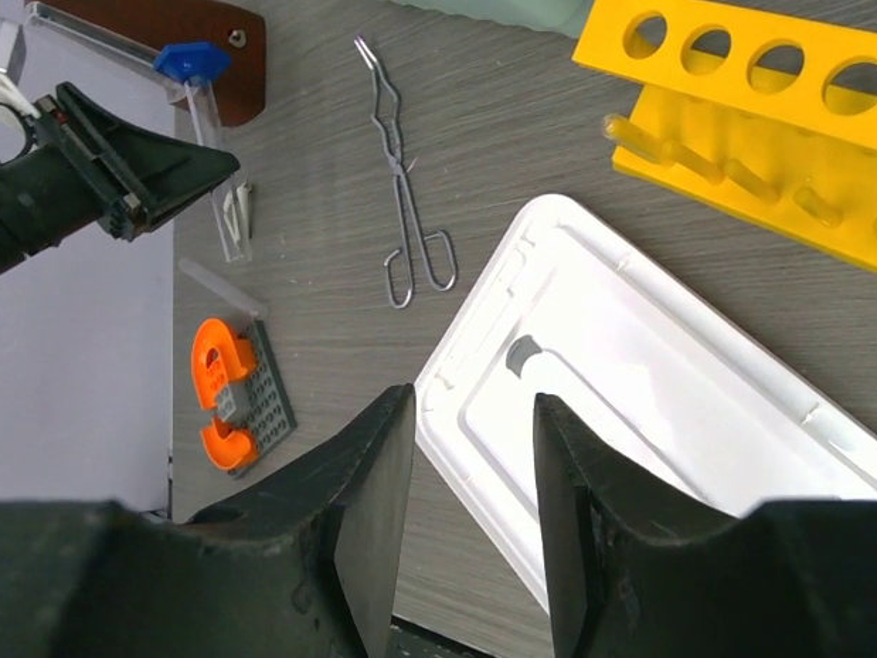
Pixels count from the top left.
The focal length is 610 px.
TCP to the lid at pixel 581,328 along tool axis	17.5 cm.
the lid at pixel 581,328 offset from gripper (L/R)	Right: 6.7 cm.
